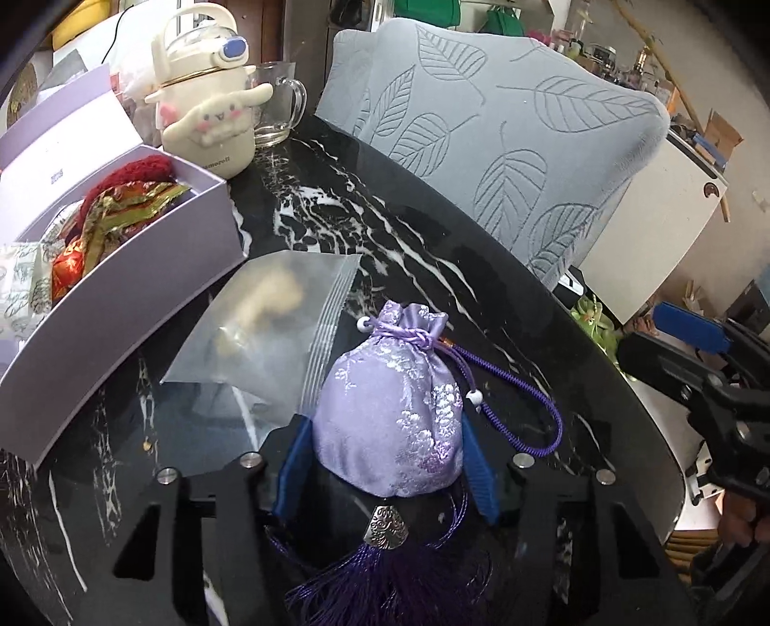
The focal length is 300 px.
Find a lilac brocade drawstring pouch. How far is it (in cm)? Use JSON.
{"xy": [392, 410], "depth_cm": 9.6}
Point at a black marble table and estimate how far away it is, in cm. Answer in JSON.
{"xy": [385, 231], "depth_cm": 20.6}
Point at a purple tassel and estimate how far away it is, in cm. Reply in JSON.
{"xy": [385, 578], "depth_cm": 8.1}
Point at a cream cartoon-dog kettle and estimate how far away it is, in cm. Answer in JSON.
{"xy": [212, 121], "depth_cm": 16.2}
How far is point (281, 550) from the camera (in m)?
0.087
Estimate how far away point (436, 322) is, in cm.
12.4
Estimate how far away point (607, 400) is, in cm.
14.3
